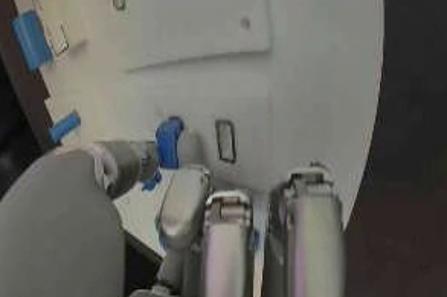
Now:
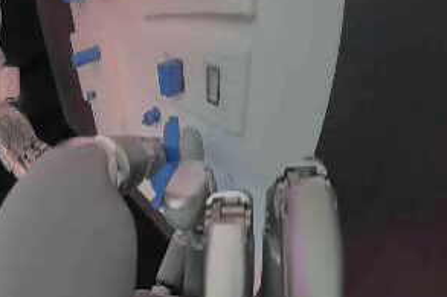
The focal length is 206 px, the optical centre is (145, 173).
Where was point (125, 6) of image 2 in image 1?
[100, 63]
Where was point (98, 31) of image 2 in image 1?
[74, 94]
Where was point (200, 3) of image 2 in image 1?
[197, 45]
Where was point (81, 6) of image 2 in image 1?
[51, 71]
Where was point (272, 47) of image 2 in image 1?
[297, 84]
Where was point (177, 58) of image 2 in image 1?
[175, 116]
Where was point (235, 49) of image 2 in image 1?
[251, 95]
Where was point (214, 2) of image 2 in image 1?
[216, 40]
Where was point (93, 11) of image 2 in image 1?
[65, 73]
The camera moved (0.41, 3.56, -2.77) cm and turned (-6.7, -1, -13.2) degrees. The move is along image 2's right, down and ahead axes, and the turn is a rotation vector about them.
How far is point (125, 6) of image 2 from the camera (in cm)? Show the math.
Match in image 1: (100, 63)
Lens distortion: too large to triangulate
Depth ≈ 19.1 cm
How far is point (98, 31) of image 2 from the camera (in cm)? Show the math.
Match in image 1: (74, 94)
Lens distortion: too large to triangulate
Depth ≈ 25.4 cm
